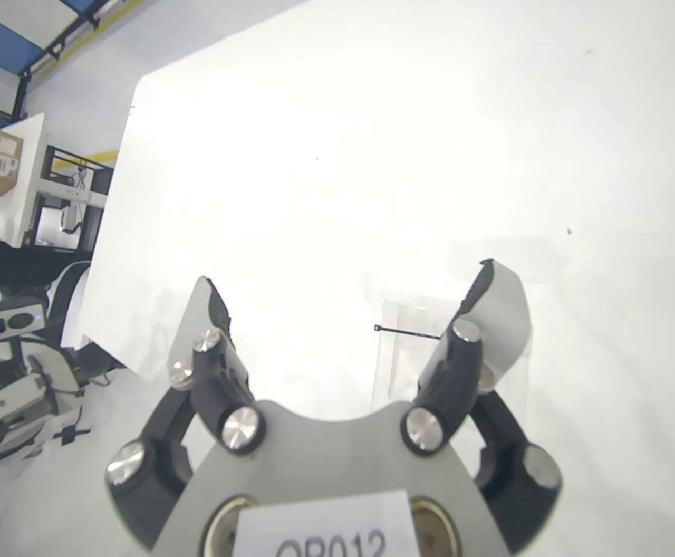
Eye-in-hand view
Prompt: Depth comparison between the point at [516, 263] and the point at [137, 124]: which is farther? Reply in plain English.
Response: The point at [137, 124] is the more distant one.

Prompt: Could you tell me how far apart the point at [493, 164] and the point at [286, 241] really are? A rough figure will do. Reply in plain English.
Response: I get 227 millimeters.

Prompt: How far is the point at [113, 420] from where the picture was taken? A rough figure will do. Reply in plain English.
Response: Depth: 1558 millimeters.

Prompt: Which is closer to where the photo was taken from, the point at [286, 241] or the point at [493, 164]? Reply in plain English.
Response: The point at [493, 164] is closer.

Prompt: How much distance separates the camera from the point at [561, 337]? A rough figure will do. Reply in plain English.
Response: The camera is 162 millimeters from the point at [561, 337].

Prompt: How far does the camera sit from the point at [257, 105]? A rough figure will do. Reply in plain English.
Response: About 334 millimeters.

